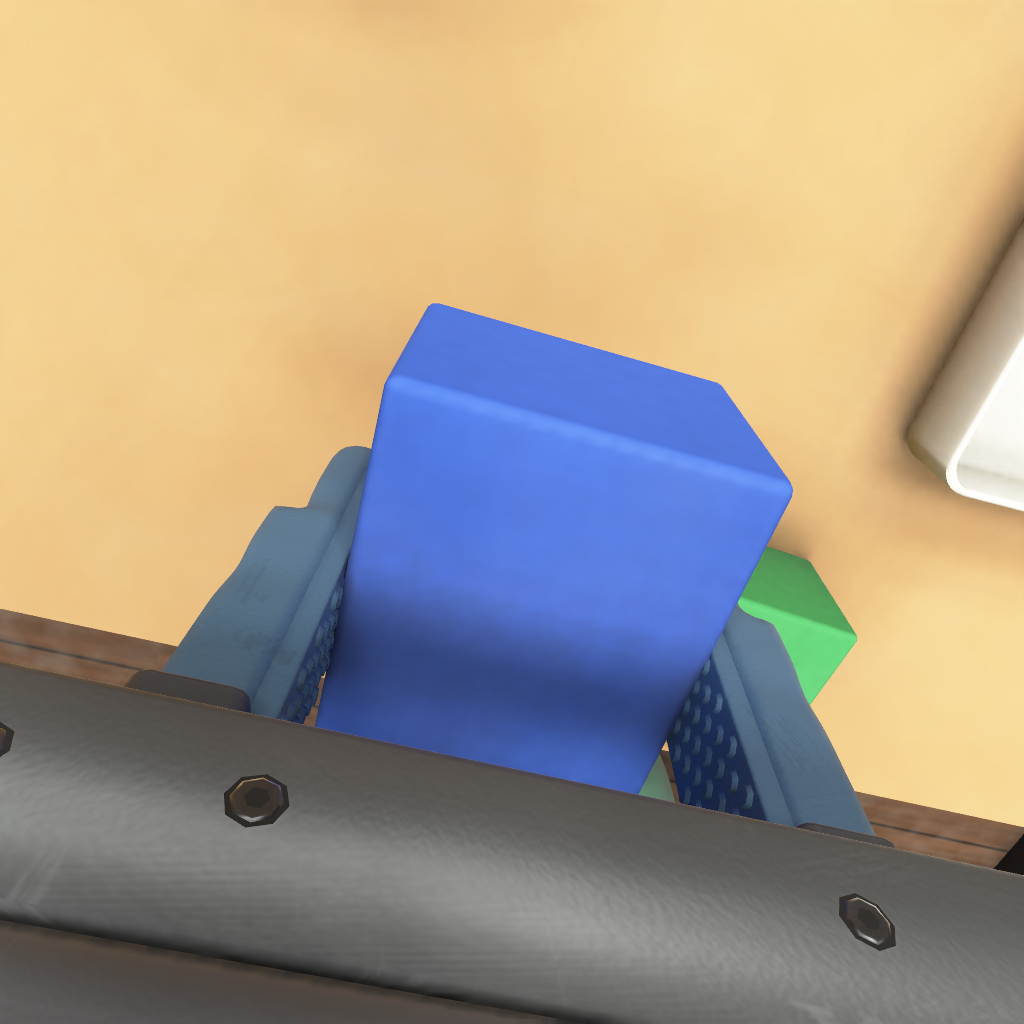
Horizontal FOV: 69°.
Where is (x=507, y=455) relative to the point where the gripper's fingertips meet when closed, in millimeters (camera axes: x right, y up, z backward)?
(-2, 11, 56)

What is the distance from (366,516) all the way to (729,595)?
53 millimetres

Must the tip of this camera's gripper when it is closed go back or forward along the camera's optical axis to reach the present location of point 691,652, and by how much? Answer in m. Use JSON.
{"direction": "back", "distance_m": 0.041}

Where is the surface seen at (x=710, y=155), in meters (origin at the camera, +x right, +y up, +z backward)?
(0.054, 0.097, -0.200)

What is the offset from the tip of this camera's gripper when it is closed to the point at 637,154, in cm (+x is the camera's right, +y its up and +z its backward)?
(3.2, 10.1, -4.7)

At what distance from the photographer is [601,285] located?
8.51 inches

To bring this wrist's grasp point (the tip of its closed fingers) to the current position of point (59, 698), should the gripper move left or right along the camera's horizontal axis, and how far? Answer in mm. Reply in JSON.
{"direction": "left", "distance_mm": 38}

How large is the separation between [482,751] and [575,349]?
70 millimetres

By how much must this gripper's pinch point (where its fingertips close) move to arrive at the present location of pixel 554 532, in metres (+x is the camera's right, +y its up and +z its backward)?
(0.004, 0.001, 0.051)

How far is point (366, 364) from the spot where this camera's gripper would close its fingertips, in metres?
0.102

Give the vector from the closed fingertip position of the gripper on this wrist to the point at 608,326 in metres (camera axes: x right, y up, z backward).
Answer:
(0.027, 0.060, -0.069)

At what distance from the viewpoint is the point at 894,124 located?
19.5 centimetres

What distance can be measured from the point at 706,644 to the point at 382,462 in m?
0.055

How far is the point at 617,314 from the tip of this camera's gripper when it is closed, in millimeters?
97

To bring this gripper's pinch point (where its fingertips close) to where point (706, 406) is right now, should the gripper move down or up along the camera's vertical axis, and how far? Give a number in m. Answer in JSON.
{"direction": "up", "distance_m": 0.021}

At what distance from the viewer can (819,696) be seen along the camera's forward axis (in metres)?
0.287

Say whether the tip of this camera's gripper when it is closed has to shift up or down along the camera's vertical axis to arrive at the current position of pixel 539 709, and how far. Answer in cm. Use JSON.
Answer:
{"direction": "down", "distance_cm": 2.8}

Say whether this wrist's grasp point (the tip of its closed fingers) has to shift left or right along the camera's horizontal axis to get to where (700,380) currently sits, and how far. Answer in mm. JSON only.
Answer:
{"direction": "right", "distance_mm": 33}

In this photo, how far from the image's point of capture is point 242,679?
8.3cm

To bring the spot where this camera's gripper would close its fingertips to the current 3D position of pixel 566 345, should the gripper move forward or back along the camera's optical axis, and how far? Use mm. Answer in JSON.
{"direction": "back", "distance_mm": 24}
